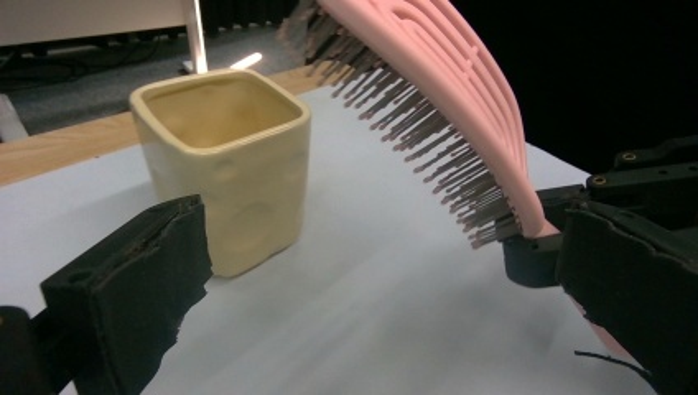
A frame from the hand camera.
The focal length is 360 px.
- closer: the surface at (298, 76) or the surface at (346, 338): the surface at (346, 338)
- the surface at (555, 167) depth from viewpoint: 41.2 centimeters
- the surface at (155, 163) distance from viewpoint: 20.6 centimeters
